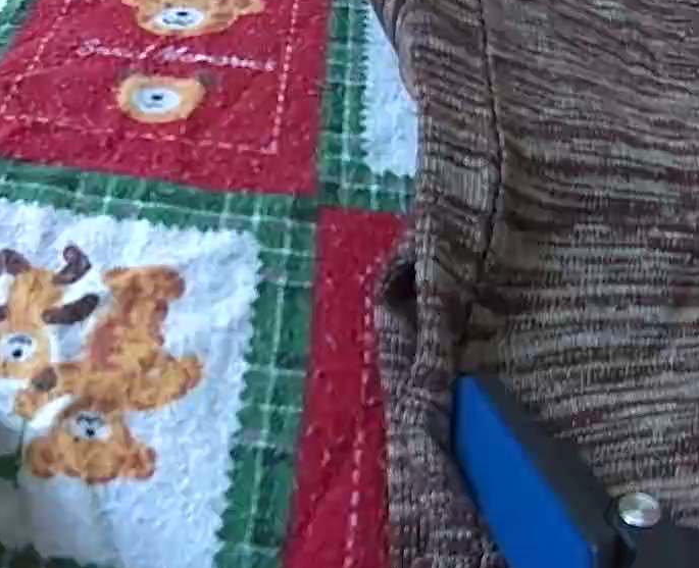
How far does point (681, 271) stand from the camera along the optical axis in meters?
0.140

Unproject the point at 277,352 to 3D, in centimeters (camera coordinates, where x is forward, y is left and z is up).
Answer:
(11.8, 1.3, -1.3)

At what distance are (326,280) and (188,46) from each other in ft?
0.262

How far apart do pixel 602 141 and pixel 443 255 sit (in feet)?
0.201

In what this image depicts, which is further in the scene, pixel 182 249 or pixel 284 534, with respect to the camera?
pixel 182 249

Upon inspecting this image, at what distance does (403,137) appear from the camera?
5.97 inches

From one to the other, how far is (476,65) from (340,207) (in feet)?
0.160

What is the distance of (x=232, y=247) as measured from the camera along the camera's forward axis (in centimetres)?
12.8

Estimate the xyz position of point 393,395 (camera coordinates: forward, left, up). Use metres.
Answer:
(0.117, -0.009, -0.021)

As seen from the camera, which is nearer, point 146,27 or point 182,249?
point 182,249

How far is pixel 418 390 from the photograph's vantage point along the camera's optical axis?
0.374ft

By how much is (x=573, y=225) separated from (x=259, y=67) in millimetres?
89

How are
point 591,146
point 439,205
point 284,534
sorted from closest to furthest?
1. point 284,534
2. point 439,205
3. point 591,146

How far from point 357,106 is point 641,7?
0.389 ft

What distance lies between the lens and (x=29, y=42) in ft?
0.490

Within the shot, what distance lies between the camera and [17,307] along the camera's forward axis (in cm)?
11.1

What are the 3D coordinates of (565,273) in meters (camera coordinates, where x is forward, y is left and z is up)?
(0.133, -0.048, 0.001)

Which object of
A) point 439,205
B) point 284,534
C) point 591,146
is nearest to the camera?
point 284,534

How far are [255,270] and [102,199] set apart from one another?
0.038 m

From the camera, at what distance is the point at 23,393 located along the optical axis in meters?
0.103

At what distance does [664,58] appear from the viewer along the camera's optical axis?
0.175 metres

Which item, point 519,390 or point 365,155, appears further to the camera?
point 365,155

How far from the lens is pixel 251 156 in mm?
141
